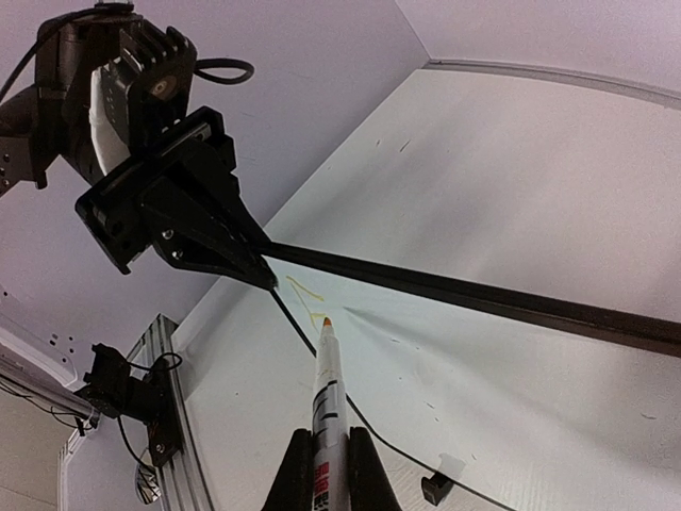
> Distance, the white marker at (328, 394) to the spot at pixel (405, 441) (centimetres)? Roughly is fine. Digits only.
17
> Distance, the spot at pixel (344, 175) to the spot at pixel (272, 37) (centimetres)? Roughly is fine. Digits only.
26
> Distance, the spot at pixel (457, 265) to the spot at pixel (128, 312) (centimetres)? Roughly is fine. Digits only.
59
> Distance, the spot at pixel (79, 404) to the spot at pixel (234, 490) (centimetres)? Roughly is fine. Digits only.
51
